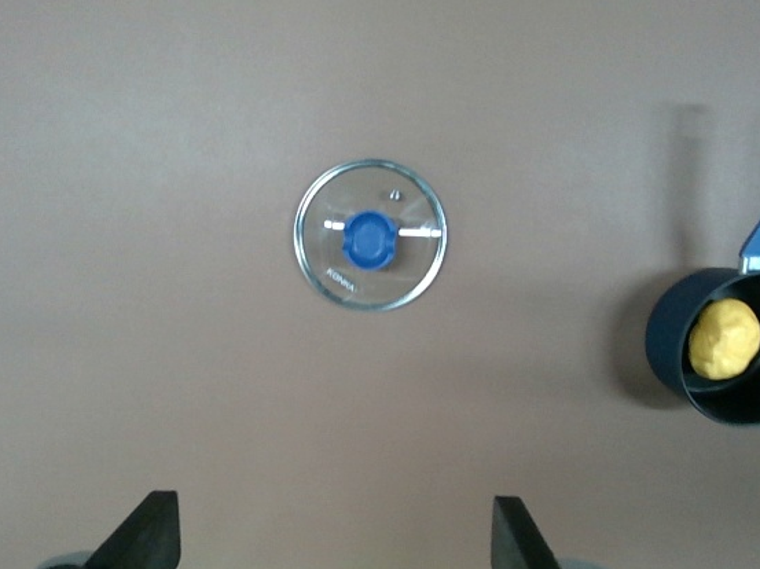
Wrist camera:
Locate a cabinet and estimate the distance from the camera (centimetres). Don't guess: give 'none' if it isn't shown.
none
Give a pixel on the lid, and its distance along the optical axis in centimetres. Don't guess: give 'none' if it isn't shown.
x=371, y=235, 56 cm
